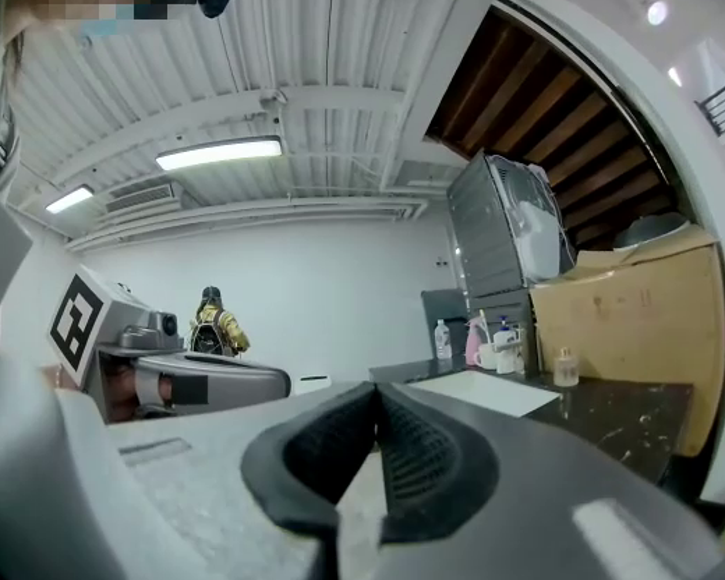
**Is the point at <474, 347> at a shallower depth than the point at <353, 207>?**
Yes.

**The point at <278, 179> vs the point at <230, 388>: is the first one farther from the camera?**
Yes.

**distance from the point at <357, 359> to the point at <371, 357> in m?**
Approx. 0.18 m.

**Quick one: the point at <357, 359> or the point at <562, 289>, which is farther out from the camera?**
The point at <357, 359>.

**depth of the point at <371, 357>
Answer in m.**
Approx. 2.60 m.

